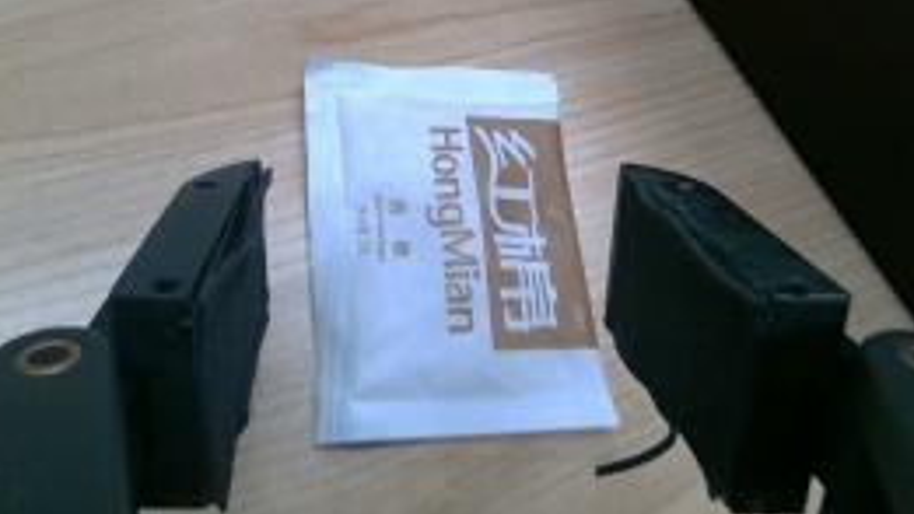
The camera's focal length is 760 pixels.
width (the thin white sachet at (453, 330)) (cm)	4.8
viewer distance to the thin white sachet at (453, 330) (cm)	12.9
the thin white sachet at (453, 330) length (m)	0.069
